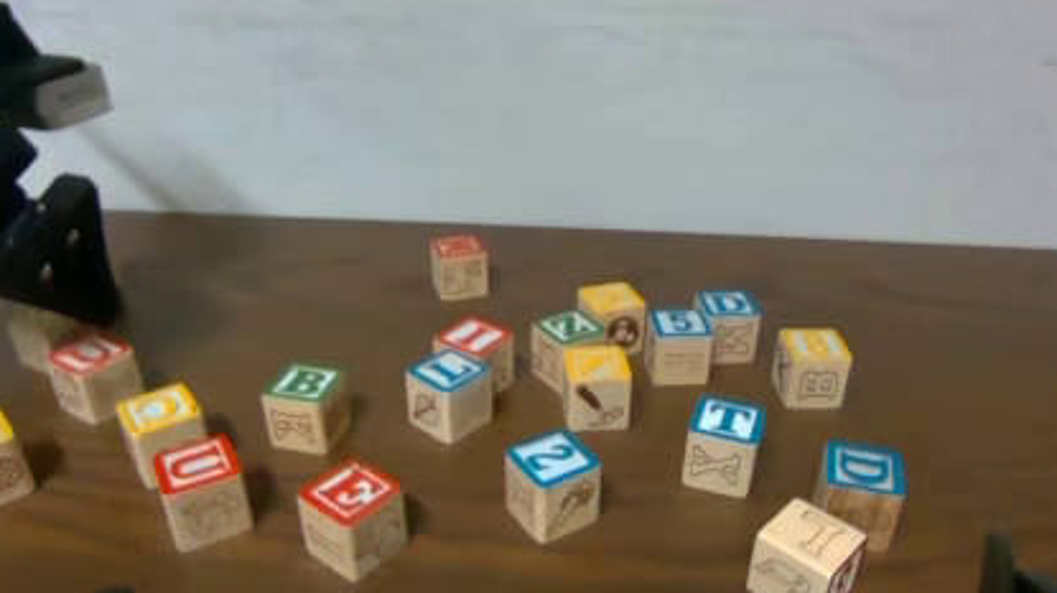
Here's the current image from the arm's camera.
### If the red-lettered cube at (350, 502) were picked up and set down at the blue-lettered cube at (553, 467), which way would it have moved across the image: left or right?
Right.

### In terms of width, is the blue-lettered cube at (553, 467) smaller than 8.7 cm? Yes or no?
Yes.

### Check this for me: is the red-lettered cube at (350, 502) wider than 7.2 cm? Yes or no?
No.

